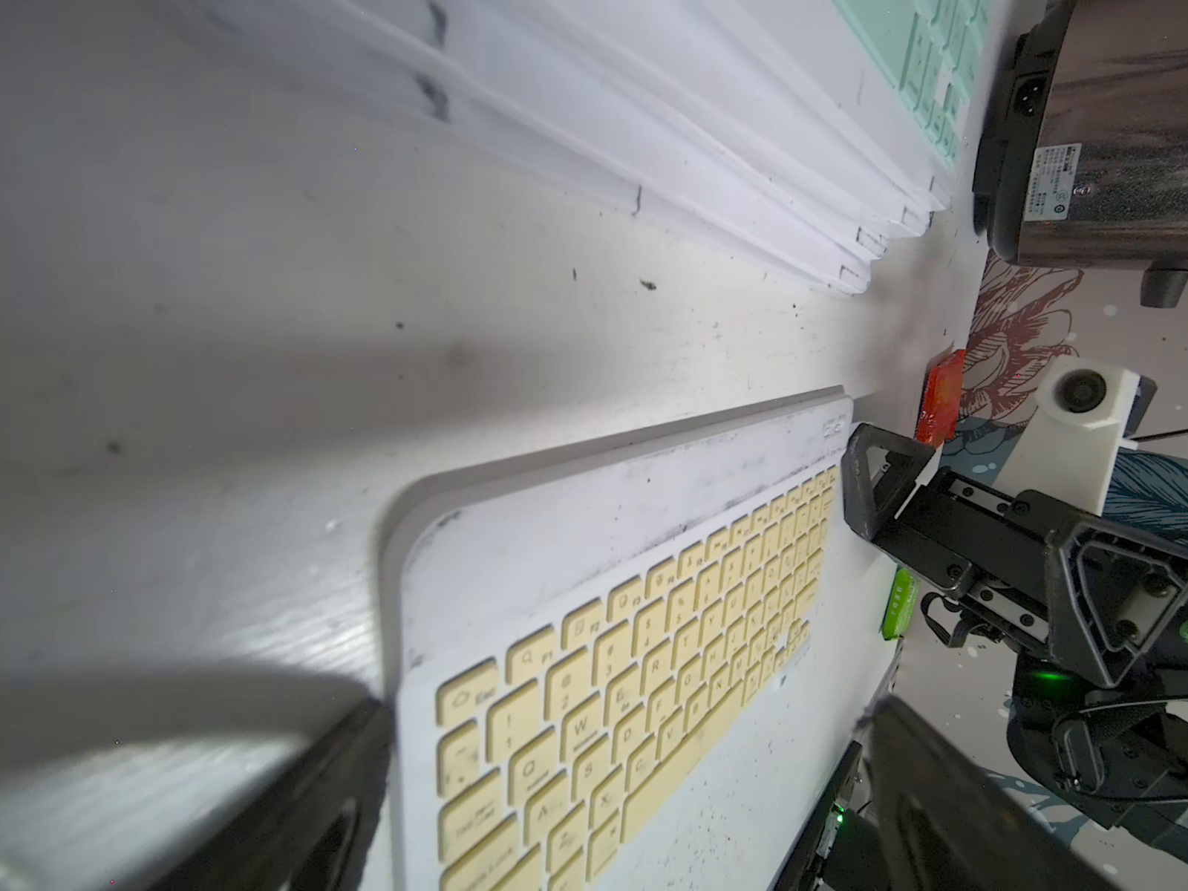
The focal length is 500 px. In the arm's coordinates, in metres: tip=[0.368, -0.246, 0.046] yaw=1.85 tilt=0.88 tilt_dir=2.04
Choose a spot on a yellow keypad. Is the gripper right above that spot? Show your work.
Yellow keypad: at (581, 722)
Going straight down, the gripper lands at: (515, 637)
Error right in the image ≈ 0.018 m
Error up in the image ≈ -0.038 m
Image right, in the arm's axes = (cos(yaw), sin(yaw)) = (cos(1.85), sin(1.85)) = (-0.276, 0.961)
Image up, in the arm's axes = (-sin(yaw), cos(yaw)) = (-0.961, -0.276)
Move = error right × image right + error up × image up = 0.018 × (-0.276, 0.961) + (-0.038) × (-0.961, -0.276) = (0.032, 0.028) m
New position = tip + move = (0.368, -0.246) + (0.032, 0.028) = (0.400, -0.218) m
Distance to move = √(0.032² + 0.028²) = 0.043 m
Lined up (within 0.02 m)? 0.043 ≥ 0.02, so no
